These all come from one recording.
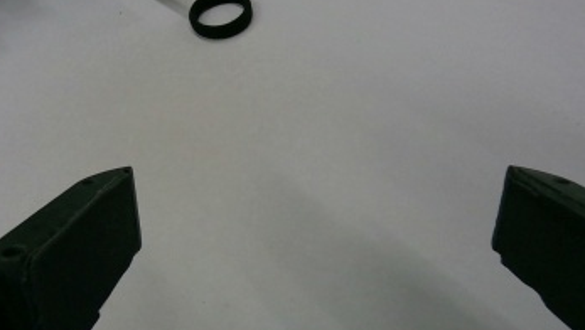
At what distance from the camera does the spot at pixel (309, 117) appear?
around 0.184 m
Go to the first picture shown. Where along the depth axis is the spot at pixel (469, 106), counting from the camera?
around 0.173 m
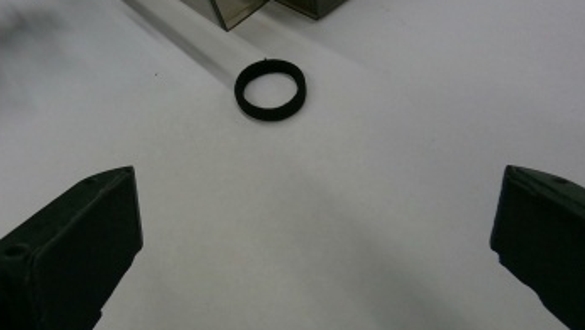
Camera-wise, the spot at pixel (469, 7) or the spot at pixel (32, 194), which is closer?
the spot at pixel (32, 194)
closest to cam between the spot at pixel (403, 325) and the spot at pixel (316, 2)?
the spot at pixel (403, 325)
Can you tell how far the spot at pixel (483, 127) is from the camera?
around 0.187 m
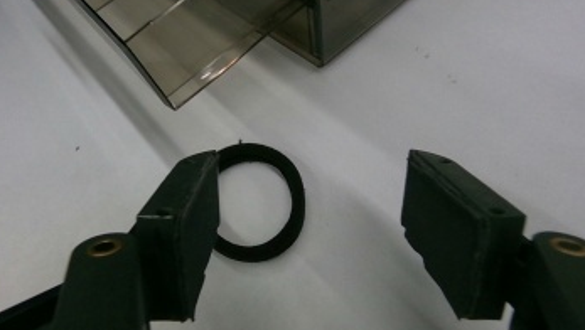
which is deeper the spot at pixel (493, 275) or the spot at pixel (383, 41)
the spot at pixel (383, 41)
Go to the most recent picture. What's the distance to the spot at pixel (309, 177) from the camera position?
around 0.144 m
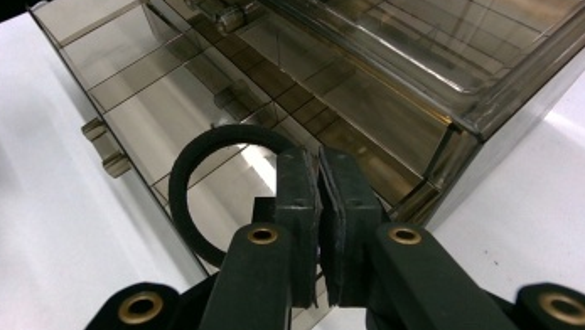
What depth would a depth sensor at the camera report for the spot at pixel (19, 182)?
around 0.215 m
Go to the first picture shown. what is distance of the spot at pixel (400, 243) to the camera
around 0.142 m
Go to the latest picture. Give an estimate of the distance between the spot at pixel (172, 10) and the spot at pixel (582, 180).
around 0.248 m
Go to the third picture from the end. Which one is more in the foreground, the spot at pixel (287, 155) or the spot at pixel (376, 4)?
the spot at pixel (287, 155)
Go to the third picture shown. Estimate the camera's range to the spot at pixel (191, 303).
around 0.072 m
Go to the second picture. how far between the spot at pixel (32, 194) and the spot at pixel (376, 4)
around 0.253 m
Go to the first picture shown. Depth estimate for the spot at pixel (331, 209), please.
around 0.154 m
